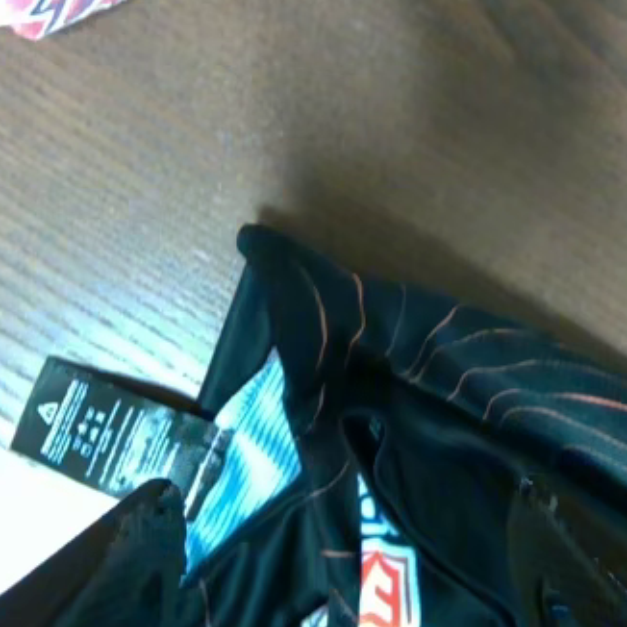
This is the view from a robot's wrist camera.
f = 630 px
- For the next grasp on the black shirt at (499, 426), shift left or shift right?
[A] right
[B] left
- A
- how far is the hand from the label at (116, 431) at the finger tips
[A] 11.1 cm
[B] 19.0 cm
- A
- How far does the hand need to go straight ahead to be even with the black shirt at (499, 426)?
[A] 2.0 cm
[B] 8.2 cm
[C] 4.0 cm
- B
